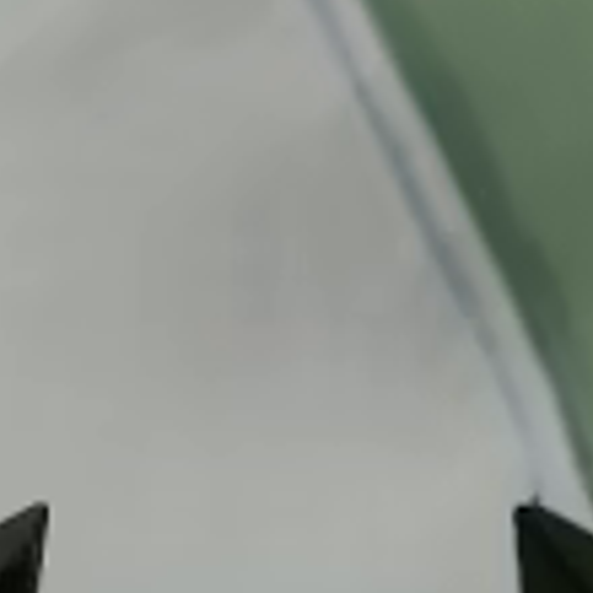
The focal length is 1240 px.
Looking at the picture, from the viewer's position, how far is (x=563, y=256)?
0.23 meters

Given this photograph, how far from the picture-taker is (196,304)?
0.29 meters

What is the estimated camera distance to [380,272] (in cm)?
25.7

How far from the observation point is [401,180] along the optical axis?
9.83 inches

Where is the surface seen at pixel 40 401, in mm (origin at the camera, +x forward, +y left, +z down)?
(321, 67, 28)

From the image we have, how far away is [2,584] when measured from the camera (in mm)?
169

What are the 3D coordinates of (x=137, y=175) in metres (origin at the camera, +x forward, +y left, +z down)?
(0.288, 0.037, -0.028)

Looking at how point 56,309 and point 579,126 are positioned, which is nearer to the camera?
point 579,126

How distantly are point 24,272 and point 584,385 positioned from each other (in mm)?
149

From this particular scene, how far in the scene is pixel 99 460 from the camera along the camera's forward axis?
314 millimetres

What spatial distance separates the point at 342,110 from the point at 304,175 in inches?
0.67

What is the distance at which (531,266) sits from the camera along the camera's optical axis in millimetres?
239

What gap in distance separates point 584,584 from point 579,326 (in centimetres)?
7.9

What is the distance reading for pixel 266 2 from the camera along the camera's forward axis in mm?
260

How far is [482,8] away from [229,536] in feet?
0.45

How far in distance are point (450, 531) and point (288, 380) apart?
4.8cm

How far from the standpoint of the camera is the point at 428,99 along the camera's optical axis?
24.2 centimetres

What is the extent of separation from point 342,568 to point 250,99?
4.22 inches

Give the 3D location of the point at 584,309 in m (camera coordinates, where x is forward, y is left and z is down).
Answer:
(0.235, -0.054, 0.003)
